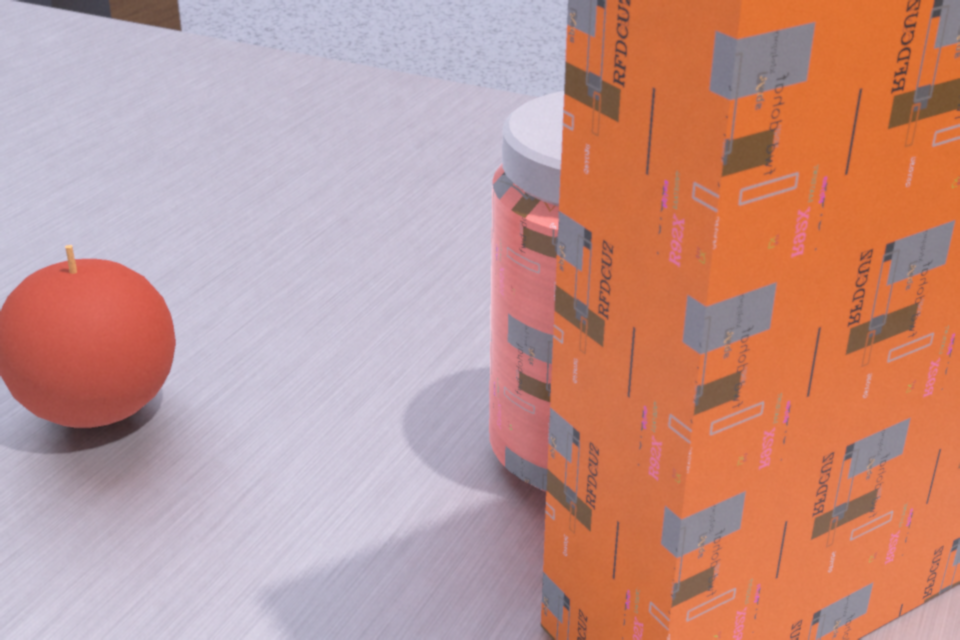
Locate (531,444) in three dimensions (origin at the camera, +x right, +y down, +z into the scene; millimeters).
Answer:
(17, 41, 416)

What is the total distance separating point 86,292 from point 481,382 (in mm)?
151

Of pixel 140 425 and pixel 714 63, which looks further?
pixel 140 425

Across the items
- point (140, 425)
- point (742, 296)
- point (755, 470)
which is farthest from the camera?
point (140, 425)

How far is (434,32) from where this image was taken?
127.82 inches

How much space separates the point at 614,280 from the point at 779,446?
59 millimetres

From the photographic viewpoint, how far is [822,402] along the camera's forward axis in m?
0.305

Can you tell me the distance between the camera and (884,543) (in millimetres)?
354

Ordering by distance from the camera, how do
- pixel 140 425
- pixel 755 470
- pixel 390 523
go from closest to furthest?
pixel 755 470 → pixel 390 523 → pixel 140 425

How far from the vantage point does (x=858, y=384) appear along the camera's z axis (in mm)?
310

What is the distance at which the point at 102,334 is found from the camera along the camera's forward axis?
42.9cm

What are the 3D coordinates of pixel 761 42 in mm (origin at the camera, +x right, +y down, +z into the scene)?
(54, -53, 239)

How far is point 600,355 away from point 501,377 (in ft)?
0.376

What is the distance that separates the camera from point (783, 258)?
0.272 m

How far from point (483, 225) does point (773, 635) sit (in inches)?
11.92

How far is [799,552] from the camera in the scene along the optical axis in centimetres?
33.1

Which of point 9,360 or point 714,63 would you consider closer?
point 714,63

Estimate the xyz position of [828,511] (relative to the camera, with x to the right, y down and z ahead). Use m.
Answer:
(0.092, 0.050, 0.330)

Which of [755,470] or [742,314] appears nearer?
[742,314]

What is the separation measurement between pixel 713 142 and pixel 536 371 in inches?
6.42

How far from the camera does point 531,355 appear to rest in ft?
1.309

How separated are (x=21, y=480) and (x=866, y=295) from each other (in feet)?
0.961

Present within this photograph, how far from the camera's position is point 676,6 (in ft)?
0.810
